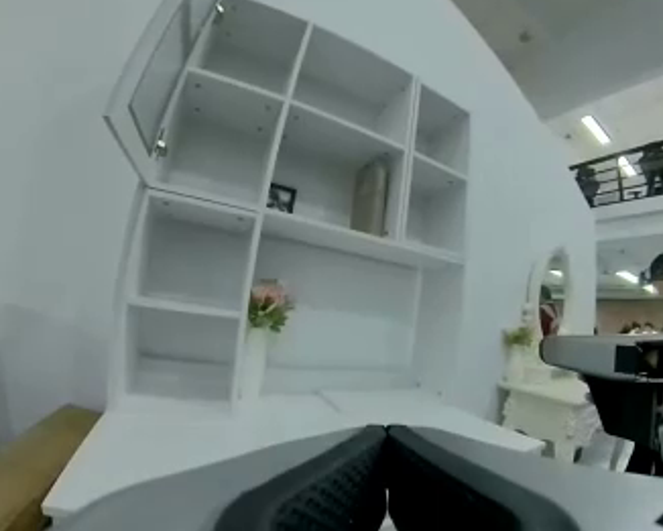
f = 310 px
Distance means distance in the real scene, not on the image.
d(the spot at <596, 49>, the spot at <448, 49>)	4.78 meters
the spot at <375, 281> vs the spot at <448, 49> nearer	The spot at <375, 281>
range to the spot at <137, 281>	0.69 meters
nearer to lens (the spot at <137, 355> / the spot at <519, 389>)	The spot at <137, 355>
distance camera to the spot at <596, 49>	3.34 meters
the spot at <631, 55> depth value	2.95 meters
